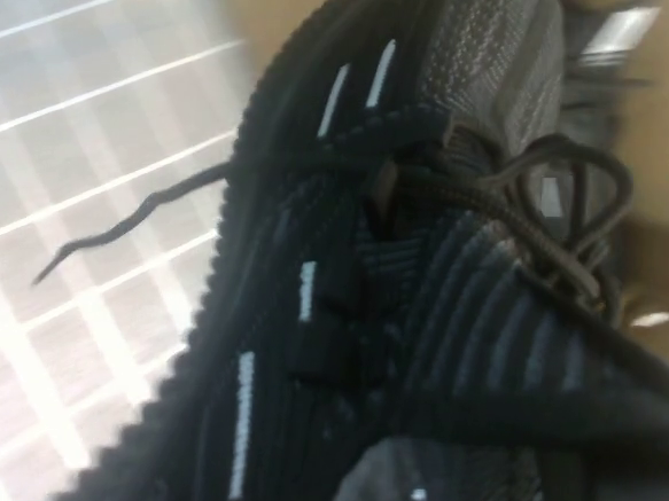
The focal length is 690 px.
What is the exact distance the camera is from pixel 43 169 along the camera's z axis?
0.37m

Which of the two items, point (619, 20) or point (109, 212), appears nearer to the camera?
point (109, 212)

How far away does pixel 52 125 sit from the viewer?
1.230ft

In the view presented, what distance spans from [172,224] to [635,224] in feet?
1.00

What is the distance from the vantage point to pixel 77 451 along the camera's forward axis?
1.139ft

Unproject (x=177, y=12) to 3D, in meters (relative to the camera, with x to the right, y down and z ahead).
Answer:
(-0.094, -0.143, 0.420)

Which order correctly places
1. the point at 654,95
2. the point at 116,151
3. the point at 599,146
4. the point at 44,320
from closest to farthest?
the point at 44,320, the point at 116,151, the point at 654,95, the point at 599,146

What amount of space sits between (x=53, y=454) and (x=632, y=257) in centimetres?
38.6

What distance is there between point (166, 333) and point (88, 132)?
0.12 meters

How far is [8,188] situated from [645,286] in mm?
407

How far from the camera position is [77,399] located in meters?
0.35

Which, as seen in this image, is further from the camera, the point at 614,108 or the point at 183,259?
the point at 614,108

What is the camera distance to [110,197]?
1.250 ft

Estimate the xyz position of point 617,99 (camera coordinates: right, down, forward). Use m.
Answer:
(0.178, -0.095, 0.441)

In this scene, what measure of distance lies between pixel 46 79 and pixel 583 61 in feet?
1.02

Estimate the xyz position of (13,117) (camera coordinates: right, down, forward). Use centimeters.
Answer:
(-16.9, -7.0, 36.7)

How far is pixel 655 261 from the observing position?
0.47 m

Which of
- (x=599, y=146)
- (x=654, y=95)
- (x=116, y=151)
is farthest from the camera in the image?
(x=599, y=146)

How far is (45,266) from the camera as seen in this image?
0.36 m

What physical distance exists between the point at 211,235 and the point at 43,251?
0.09 m

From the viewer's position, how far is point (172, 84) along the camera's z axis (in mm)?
409

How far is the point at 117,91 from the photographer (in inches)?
15.52

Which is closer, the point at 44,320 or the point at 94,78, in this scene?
the point at 44,320
